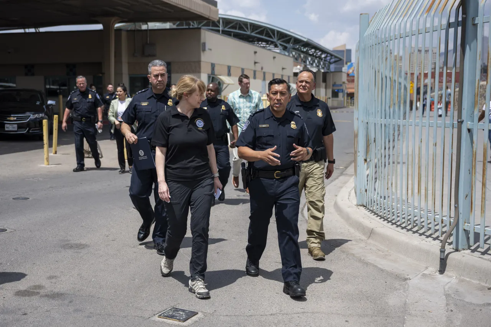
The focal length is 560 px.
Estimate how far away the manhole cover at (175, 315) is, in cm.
437.1
